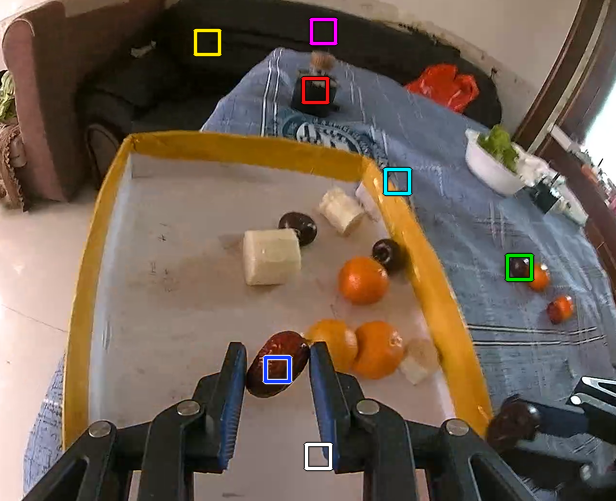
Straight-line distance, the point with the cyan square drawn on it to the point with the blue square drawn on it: 296 millimetres.
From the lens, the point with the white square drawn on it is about 139 millimetres away.
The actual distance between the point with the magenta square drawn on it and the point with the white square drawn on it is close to 1601 millimetres.
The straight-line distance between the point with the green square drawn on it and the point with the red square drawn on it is 352 millimetres.
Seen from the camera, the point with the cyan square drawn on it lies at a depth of 345 millimetres.
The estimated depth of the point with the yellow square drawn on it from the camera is 1162 millimetres.
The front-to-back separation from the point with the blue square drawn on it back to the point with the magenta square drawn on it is 1076 millimetres.
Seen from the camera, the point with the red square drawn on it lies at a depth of 369 millimetres.
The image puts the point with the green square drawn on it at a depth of 306 millimetres.
